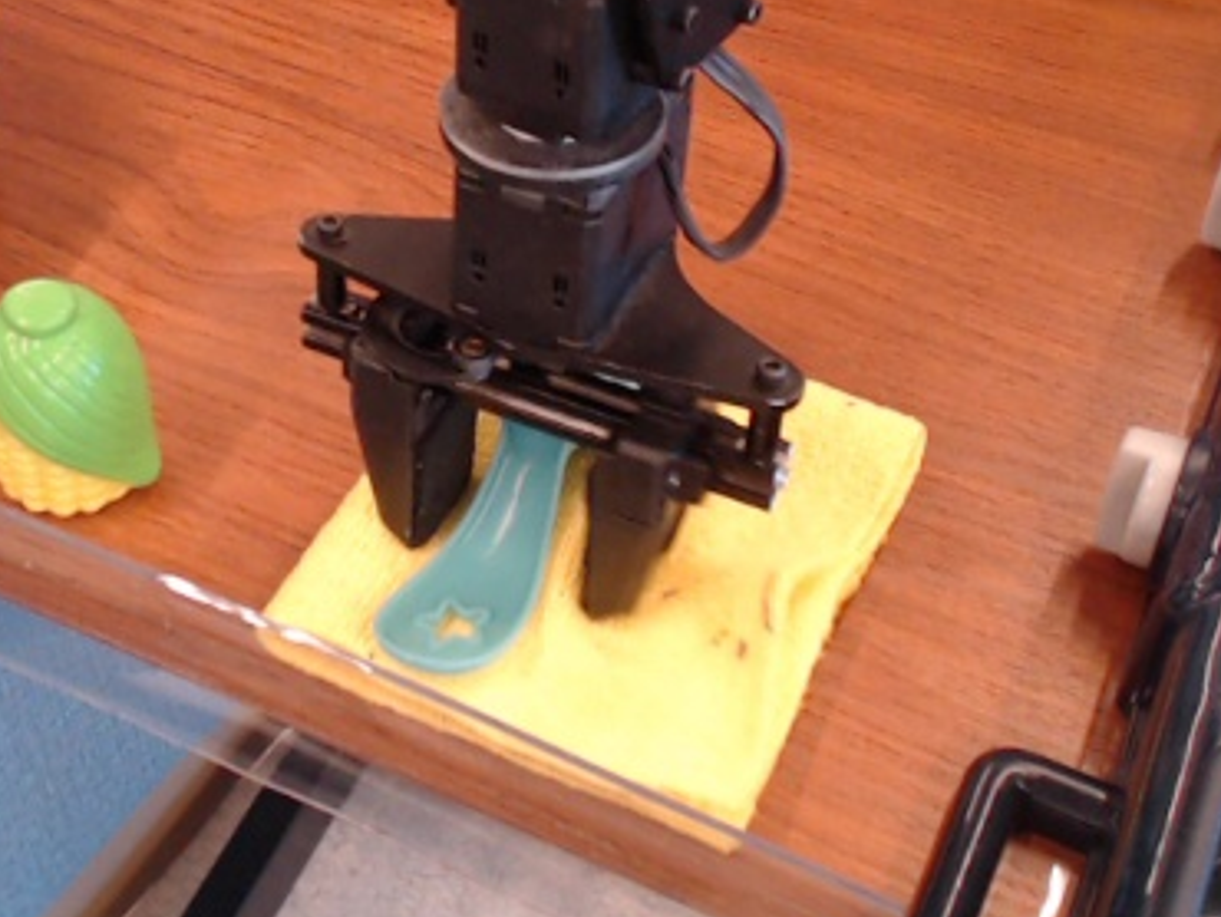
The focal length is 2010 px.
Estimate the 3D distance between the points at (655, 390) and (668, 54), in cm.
6.8
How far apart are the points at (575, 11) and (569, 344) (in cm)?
7.0
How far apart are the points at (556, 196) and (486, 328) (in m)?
0.043
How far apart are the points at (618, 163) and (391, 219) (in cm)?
7.3
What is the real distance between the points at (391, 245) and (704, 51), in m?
0.081
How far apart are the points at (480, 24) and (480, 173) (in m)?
0.025
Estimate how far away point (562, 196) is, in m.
0.334
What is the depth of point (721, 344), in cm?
36.7
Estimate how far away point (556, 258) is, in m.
0.351
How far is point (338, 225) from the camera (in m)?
0.391
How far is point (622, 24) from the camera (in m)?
0.324
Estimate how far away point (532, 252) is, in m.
0.353
